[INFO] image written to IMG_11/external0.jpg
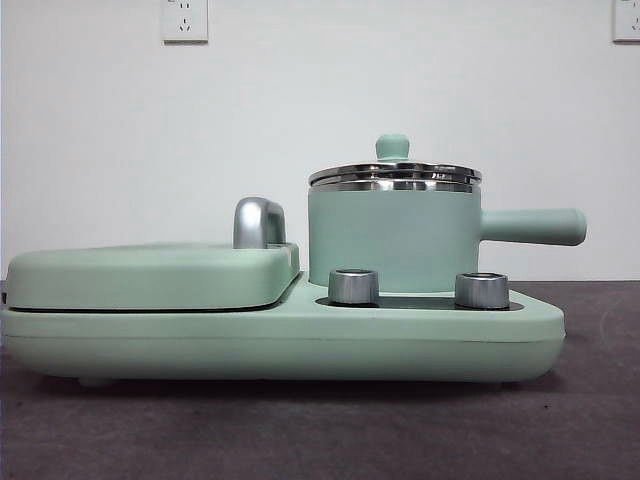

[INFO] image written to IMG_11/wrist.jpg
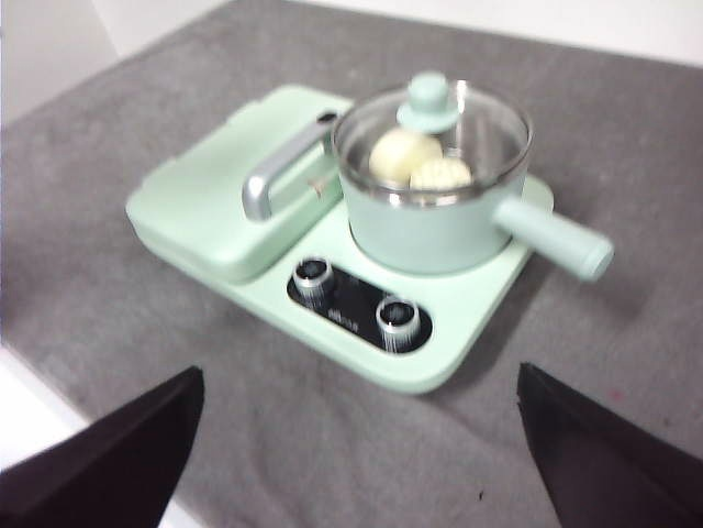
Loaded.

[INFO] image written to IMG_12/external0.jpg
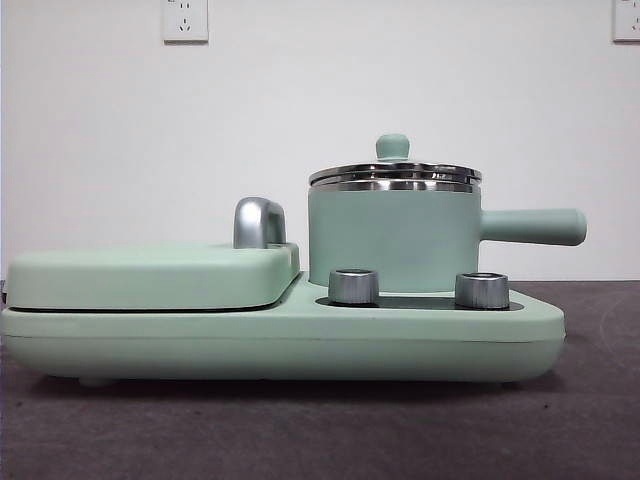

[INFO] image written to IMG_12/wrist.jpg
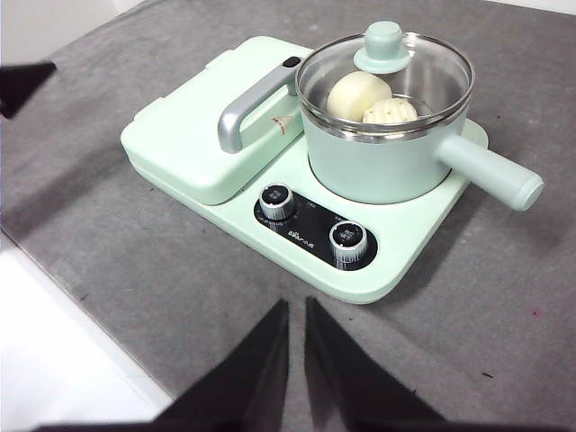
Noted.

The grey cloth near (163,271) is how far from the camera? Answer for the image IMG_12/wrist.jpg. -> 0.443 m
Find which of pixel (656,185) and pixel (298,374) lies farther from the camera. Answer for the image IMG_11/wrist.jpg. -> pixel (656,185)
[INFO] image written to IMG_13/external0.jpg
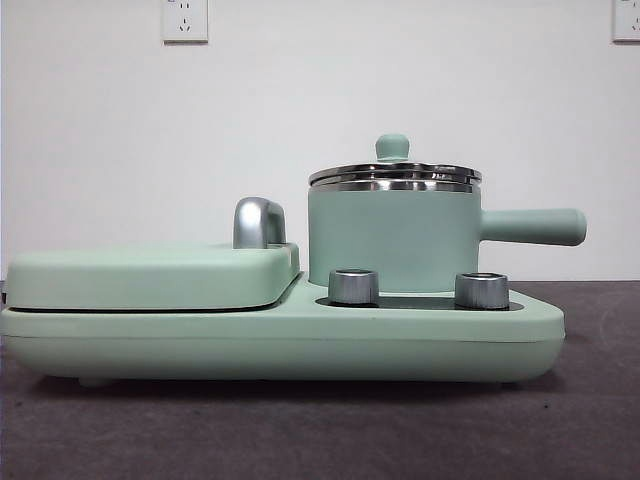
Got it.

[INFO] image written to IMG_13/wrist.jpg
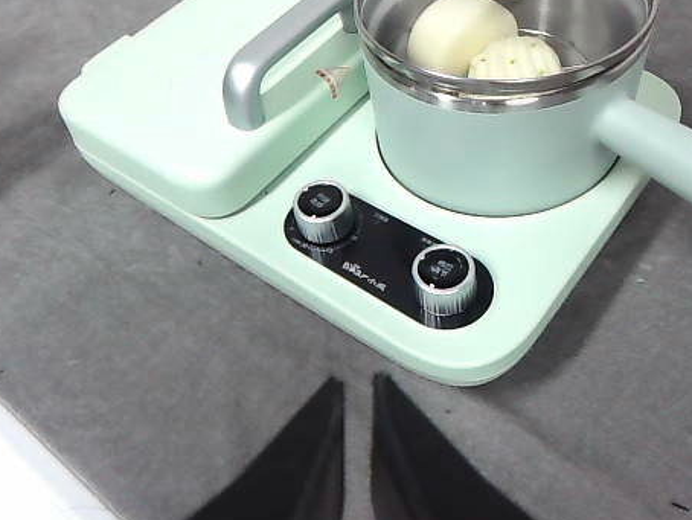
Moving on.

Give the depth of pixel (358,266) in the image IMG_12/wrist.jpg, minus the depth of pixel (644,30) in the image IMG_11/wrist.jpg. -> -0.327 m
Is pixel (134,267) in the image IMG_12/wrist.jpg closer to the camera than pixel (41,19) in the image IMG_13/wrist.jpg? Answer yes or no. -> yes
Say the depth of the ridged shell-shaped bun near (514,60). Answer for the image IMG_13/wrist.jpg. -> 0.365 m
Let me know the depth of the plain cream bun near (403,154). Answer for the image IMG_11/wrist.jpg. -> 0.413 m
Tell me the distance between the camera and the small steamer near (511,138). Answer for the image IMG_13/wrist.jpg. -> 0.339 m
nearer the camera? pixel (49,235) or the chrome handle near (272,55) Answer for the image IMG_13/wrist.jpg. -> the chrome handle near (272,55)
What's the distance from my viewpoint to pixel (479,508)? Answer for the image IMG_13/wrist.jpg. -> 0.080 m
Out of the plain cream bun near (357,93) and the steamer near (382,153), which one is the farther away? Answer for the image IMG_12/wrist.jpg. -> the plain cream bun
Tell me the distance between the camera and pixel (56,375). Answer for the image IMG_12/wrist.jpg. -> 0.383 m
